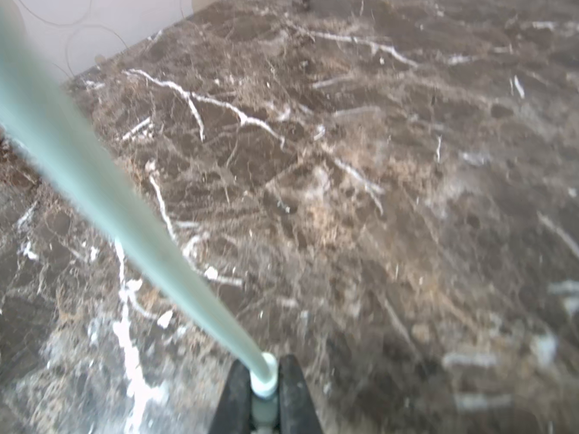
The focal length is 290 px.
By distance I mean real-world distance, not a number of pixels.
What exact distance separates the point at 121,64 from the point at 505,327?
0.53 metres

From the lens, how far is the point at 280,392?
7.8 cm

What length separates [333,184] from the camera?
0.23 meters

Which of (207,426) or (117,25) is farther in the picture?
(117,25)

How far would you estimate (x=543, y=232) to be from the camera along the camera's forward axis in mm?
184

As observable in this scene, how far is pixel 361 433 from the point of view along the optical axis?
14.2 centimetres

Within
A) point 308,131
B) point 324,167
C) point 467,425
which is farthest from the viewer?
point 308,131

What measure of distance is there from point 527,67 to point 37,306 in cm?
44.1

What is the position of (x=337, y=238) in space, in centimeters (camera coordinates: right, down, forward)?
(3.1, 1.3, 20.0)

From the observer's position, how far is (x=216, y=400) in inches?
6.16

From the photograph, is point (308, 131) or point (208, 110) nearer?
point (308, 131)

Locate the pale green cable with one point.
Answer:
(54,131)

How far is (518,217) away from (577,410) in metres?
0.10

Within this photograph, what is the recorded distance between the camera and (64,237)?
0.24 meters

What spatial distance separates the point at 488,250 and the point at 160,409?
0.675 ft

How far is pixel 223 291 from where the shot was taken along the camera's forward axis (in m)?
0.19

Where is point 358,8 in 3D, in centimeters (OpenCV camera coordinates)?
(8.9, -25.8, 38.3)

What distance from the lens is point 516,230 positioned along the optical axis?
18.7 cm
